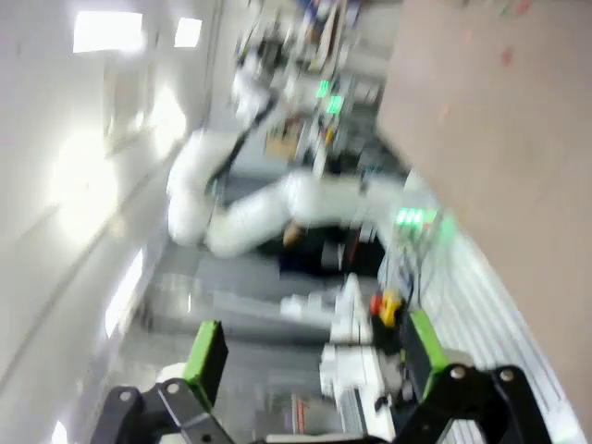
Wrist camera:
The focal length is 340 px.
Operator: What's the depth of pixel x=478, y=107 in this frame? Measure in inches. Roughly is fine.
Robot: approximately 18 inches
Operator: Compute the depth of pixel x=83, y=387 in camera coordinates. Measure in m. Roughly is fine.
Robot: approximately 2.10 metres
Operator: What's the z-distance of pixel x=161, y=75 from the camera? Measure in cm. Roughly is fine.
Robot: approximately 327 centimetres
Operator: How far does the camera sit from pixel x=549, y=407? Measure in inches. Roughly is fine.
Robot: approximately 14 inches
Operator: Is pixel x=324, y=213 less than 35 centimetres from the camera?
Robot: no
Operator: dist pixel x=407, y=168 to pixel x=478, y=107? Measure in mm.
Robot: approximately 2082 millimetres
